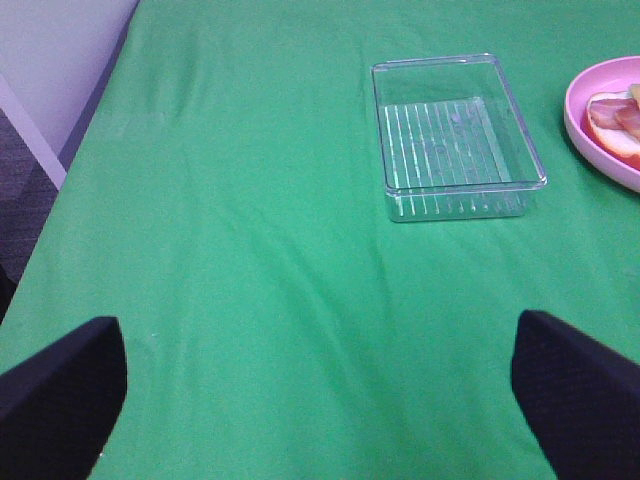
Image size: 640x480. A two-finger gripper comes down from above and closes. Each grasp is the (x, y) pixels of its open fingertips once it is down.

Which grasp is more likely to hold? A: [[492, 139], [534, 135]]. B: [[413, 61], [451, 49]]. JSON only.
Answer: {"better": "A", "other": "misses"}

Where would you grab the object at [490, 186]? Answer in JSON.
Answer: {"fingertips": [[486, 130], [529, 115]]}

